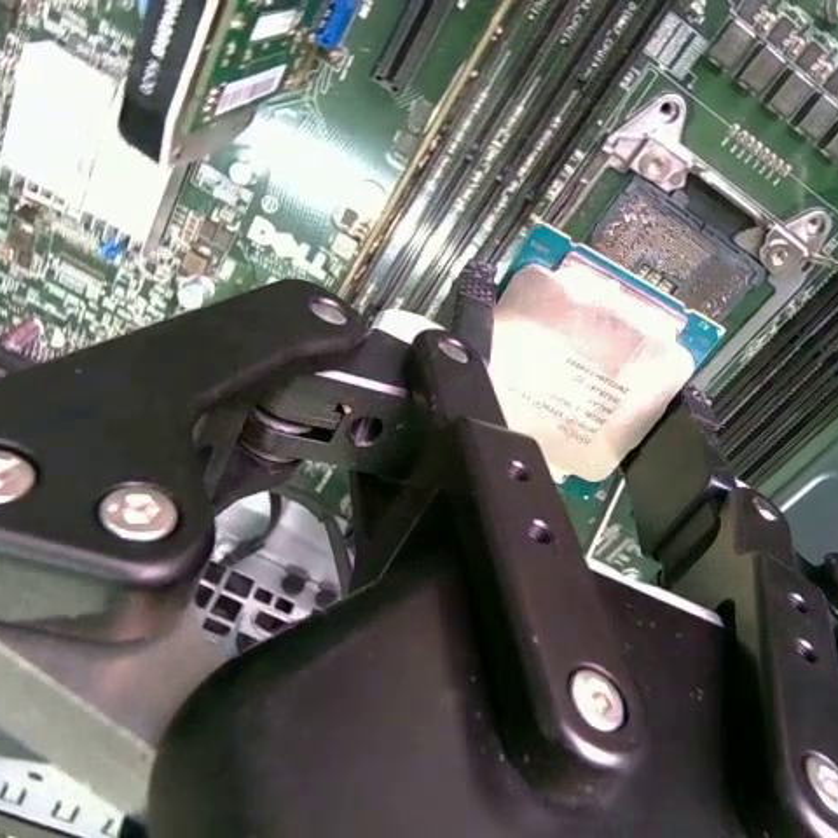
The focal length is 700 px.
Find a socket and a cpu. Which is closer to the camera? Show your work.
Socket: at (669, 236), depth ≈ 20.6 cm
Cpu: at (613, 393), depth ≈ 14.5 cm
Compare the depths: 14.5 < 20.6
Closer: cpu
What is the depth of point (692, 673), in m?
0.080
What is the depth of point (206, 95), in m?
0.129
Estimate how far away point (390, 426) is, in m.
0.106
